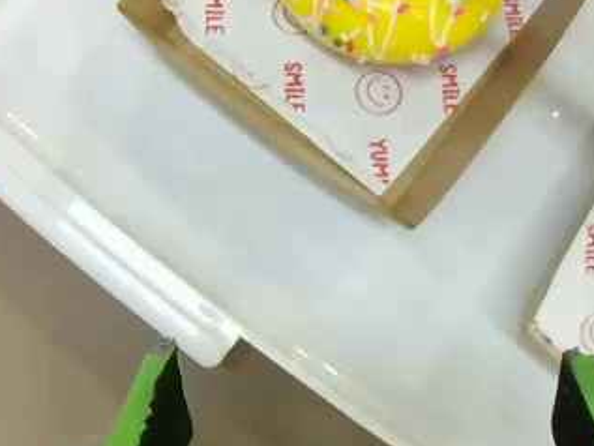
Prompt: Tell me how far into the scene pixel [75, 383] sits, measured from the camera.
Response: 24.8 centimeters

Prompt: Give an estimate of the distance between pixel [325, 139] and pixel [291, 197].
Response: 2.5 centimeters

Prompt: Determine the distance from pixel [538, 0] to pixel [439, 201].
Response: 9.8 centimeters

